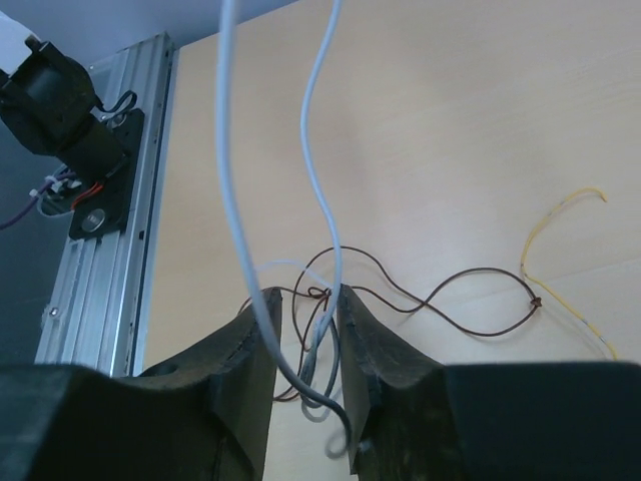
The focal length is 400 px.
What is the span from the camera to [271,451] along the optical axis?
267 millimetres

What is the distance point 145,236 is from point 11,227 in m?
0.226

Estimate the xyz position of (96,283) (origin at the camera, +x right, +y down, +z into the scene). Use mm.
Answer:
(-227, 40, 395)

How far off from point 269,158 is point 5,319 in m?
0.328

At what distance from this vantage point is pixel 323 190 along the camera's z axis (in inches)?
14.58

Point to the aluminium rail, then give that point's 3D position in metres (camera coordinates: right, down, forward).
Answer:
(90, 250), at (-0.249, 0.007, 0.422)

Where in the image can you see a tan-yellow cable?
(549, 216)

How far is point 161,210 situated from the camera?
425mm

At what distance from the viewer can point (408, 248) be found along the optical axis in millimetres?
314

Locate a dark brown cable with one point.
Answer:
(471, 301)

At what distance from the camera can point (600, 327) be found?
0.805ft

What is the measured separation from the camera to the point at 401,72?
1.385ft

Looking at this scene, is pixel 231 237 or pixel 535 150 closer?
pixel 535 150

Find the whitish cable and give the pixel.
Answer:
(226, 179)

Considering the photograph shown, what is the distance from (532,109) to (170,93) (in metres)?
0.452

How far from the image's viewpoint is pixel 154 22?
2.028 feet

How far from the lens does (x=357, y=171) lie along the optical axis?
0.370m

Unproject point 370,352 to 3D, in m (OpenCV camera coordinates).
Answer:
(0.010, 0.023, 0.084)

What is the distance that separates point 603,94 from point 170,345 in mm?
424

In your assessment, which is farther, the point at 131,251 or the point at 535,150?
the point at 131,251

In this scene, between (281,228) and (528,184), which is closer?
(528,184)
